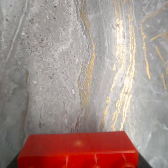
Operator: The surface at x=125, y=62 is how far from the camera? Round it.
Robot: 13 centimeters
Operator: farther from camera: the surface at x=111, y=102 or the surface at x=38, y=157?
Robot: the surface at x=111, y=102
Operator: I'd like the distance from the camera to the surface at x=30, y=52. Round it.
Robot: 12 centimeters
Operator: Distance of the surface at x=157, y=84 from camera < 20 centimeters? (Y/N)
Robot: Y
Operator: Tell me if the surface at x=43, y=20 is beyond 5.9 centimeters from the camera. (Y/N)
Robot: Y
Operator: i need the depth for the surface at x=145, y=19
Round it.
Robot: 13 centimeters
Operator: distance from the surface at x=38, y=157 to the surface at x=30, y=52? Round it.
Robot: 9 centimeters
Operator: Determine the distance from the surface at x=157, y=84 to the surface at x=145, y=19. Round it.
Robot: 6 centimeters
